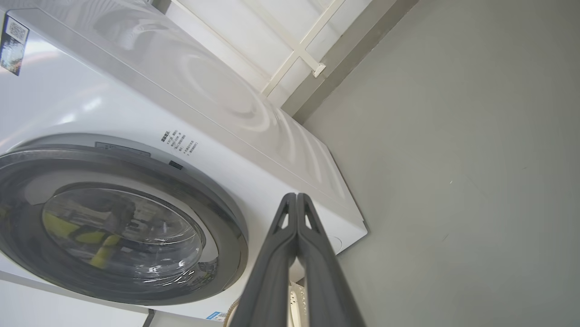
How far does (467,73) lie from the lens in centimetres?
51.9

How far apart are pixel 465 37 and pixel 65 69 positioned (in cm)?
84.4

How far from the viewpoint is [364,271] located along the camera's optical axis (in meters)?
0.486

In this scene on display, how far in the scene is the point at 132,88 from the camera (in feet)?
0.908

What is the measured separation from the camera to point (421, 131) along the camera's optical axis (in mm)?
550

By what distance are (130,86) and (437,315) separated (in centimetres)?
56.6

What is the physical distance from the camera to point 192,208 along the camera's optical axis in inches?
13.52

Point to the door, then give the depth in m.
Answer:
(218, 218), 0.355 m

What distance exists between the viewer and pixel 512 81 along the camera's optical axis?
16.90 inches

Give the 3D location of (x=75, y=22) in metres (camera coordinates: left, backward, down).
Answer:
(0.285, -0.276, -0.187)

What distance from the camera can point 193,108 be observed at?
34.2 cm

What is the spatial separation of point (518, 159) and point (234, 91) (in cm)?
56.3

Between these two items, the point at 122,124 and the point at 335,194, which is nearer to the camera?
the point at 122,124

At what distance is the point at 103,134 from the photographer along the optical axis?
301mm

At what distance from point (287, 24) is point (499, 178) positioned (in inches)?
36.78

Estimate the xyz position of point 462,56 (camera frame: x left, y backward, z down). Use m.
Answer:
(-0.448, -0.556, -0.276)

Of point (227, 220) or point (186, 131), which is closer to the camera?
point (186, 131)

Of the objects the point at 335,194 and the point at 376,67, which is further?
the point at 376,67
